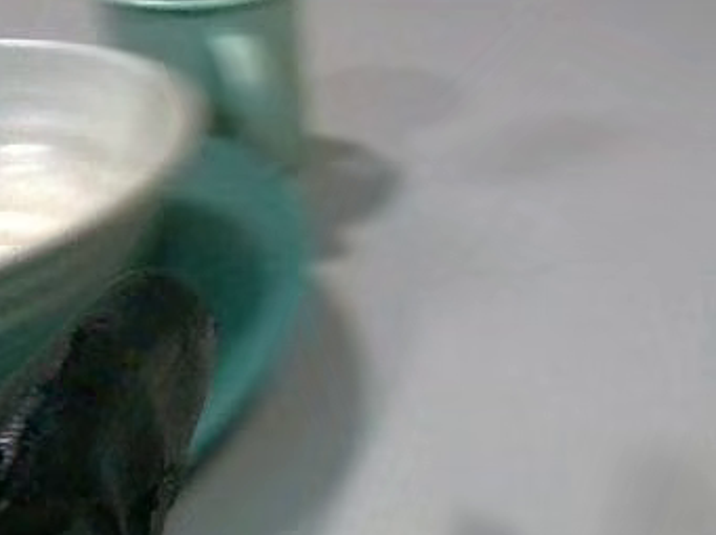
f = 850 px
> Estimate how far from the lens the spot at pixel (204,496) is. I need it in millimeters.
219 mm.
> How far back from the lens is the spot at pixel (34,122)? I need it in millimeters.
288 mm.
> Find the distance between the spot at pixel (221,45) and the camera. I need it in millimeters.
305 mm.
